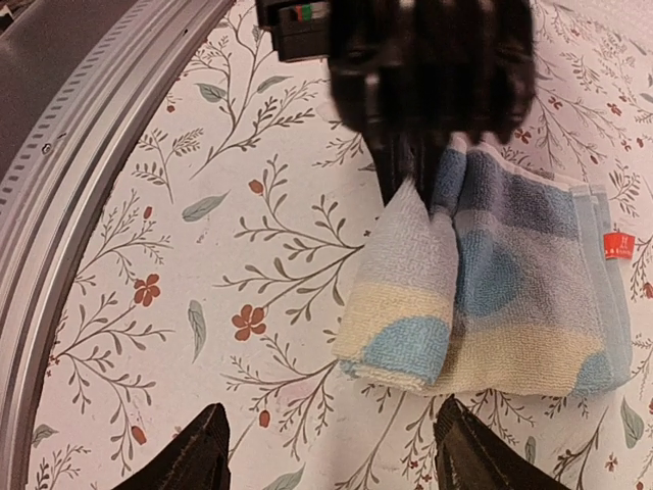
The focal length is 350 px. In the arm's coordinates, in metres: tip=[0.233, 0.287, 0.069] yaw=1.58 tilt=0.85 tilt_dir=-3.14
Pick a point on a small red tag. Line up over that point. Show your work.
Small red tag: pixel (619, 244)
Spot straight below the gripper: (331, 408)
Gap right in the picture ≈ 0.183 m
Gap up in the picture ≈ 0.072 m
Picture right, in the arm's axes = (cos(yaw), sin(yaw)) = (cos(1.58), sin(1.58)) = (-0.009, 1.000)
Picture up, in the arm's axes = (-sin(yaw), cos(yaw)) = (-1.000, -0.009)
Move = gap right × picture right + gap up × picture up = 0.183 × (-0.009, 1.000) + 0.072 × (-1.000, -0.009) = (-0.074, 0.182) m
New position = tip + move = (0.233, 0.287) + (-0.074, 0.182) = (0.159, 0.469) m
Distance to move = √((-0.074)² + 0.182²) = 0.196 m
Lined up before the move (within 0.02 m)? 0.196 ≥ 0.02, so no
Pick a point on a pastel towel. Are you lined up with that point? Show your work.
Pastel towel: pixel (500, 296)
Spot straight below the gripper: (331, 408)
Gap right in the picture ≈ 0.081 m
Gap up in the picture ≈ 0.046 m
Picture right, in the arm's axes = (cos(yaw), sin(yaw)) = (cos(1.58), sin(1.58)) = (-0.009, 1.000)
Picture up, in the arm's axes = (-sin(yaw), cos(yaw)) = (-1.000, -0.009)
Move = gap right × picture right + gap up × picture up = 0.081 × (-0.009, 1.000) + 0.046 × (-1.000, -0.009) = (-0.047, 0.081) m
New position = tip + move = (0.233, 0.287) + (-0.047, 0.081) = (0.186, 0.368) m
Distance to move = √((-0.047)² + 0.081²) = 0.094 m
Lined up (within 0.02 m)? 0.094 ≥ 0.02, so no
